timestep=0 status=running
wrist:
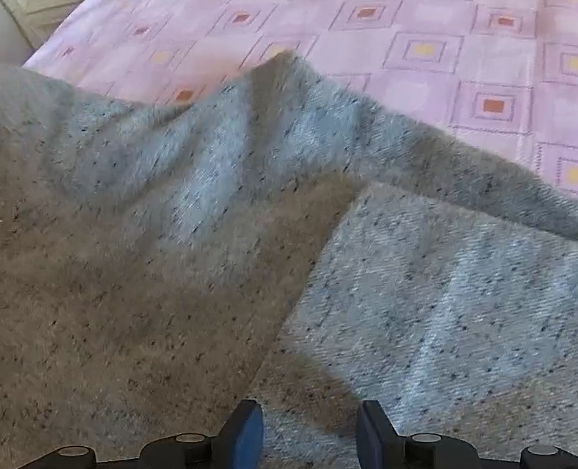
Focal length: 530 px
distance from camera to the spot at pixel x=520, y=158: 21.8 centimeters
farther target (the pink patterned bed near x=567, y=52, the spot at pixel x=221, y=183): the pink patterned bed near x=567, y=52
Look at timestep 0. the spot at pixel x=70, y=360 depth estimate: 16.5 centimeters
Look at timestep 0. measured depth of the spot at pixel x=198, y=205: 20.6 centimeters
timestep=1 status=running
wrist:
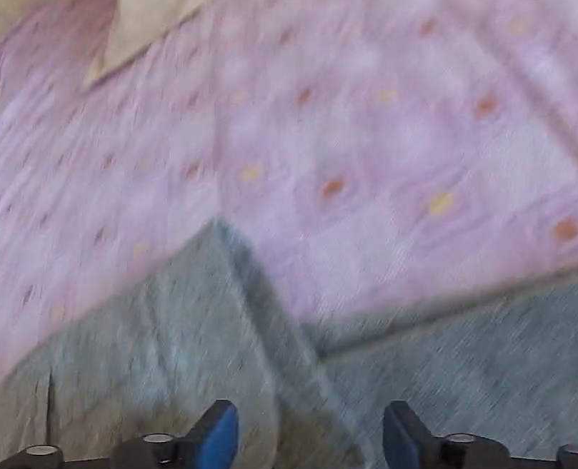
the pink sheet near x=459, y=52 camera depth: 25.7 centimeters
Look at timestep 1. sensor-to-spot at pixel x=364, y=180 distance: 24.0 centimeters
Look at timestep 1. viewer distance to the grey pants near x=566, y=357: 13.2 centimeters
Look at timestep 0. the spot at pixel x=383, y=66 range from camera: 27.7 centimeters
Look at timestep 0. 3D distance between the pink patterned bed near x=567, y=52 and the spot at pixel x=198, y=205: 21.6 centimeters
